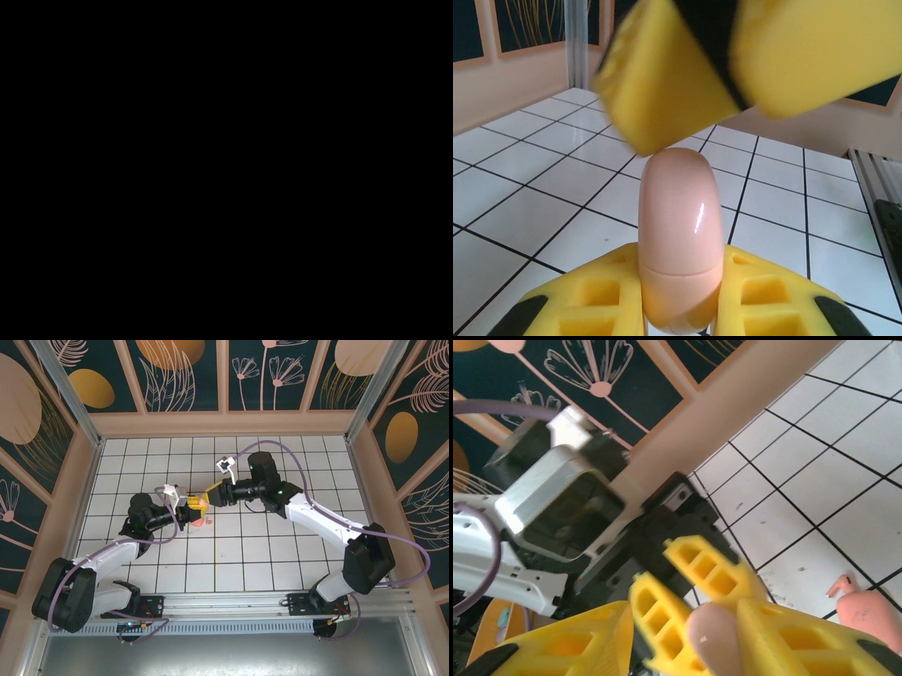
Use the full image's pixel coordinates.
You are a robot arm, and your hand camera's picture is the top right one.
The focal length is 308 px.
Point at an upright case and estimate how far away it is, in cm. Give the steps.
Location: (679, 220)
Edges: (637, 241), (722, 241)
Apparent size = 722 - 637 = 85 px
True size: about 1.9 cm
Distance from the camera = focal length * true size / apparent size = 308 * 1.9 / 85 = 6.9 cm
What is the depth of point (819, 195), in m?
0.523
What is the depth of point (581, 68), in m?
0.856
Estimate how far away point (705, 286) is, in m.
0.065
